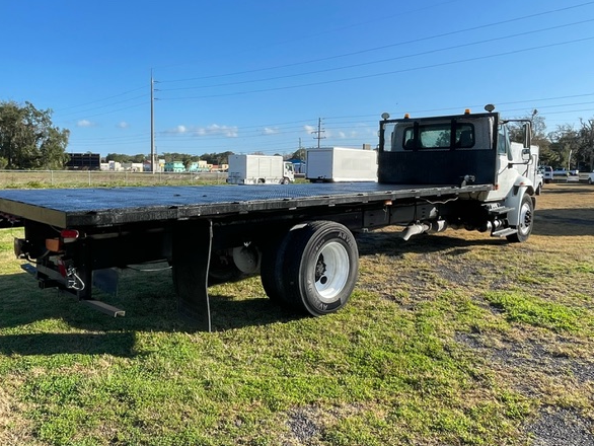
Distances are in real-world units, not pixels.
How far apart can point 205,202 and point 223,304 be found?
177 centimetres

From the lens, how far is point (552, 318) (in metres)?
5.08

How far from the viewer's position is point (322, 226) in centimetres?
500

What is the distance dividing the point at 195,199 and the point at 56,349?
68.8 inches

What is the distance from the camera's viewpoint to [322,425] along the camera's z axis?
3030 millimetres

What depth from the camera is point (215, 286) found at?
6240mm

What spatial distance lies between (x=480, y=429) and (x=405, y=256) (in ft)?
18.0

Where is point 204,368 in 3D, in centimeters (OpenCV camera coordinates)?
(-73, 114, 383)

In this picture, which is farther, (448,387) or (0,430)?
(448,387)

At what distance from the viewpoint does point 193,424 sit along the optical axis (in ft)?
9.85

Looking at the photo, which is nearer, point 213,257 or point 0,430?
point 0,430

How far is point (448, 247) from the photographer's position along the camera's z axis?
9.34 metres

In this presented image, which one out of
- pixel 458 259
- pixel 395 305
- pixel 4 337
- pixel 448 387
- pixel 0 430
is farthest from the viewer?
pixel 458 259

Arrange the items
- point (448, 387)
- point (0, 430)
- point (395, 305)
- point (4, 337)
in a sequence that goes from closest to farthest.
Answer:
1. point (0, 430)
2. point (448, 387)
3. point (4, 337)
4. point (395, 305)

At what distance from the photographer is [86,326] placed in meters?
4.71

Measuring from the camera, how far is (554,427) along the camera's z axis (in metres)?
3.08

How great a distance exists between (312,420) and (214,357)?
1.26 metres

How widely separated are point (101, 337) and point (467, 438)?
321 cm

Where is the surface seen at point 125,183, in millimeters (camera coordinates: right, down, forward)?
(-12374, -2811, 34841)

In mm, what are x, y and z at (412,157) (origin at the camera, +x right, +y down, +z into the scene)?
(2258, -1285, 9612)

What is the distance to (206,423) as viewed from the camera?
119 inches

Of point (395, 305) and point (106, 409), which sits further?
point (395, 305)

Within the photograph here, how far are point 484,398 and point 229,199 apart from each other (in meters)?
2.65
